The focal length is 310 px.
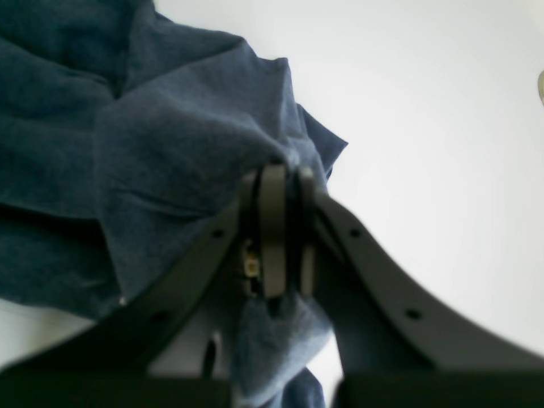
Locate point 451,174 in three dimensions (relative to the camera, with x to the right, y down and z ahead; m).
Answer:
(0.190, -0.031, 0.317)

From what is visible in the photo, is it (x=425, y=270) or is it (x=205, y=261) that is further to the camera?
(x=425, y=270)

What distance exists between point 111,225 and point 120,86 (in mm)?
85

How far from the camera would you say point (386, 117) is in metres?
0.289

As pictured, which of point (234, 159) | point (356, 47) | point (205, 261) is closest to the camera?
point (205, 261)

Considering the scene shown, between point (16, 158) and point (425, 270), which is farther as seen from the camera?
point (425, 270)

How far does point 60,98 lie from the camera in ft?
0.524

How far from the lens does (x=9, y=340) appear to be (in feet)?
0.577

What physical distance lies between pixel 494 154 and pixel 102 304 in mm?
406

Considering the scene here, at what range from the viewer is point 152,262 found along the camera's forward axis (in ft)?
0.407

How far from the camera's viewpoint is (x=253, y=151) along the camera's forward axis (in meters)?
0.117

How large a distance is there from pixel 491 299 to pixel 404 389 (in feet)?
1.227

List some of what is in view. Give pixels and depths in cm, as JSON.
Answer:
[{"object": "t-shirt", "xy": [65, 126], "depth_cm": 16.1}]

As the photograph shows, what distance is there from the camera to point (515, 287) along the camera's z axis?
0.345 m

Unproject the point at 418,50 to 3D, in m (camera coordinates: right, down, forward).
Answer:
(0.151, -0.158, 0.312)

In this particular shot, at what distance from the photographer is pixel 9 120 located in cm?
15.3

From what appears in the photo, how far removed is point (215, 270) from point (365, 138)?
241 millimetres

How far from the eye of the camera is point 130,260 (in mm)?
126
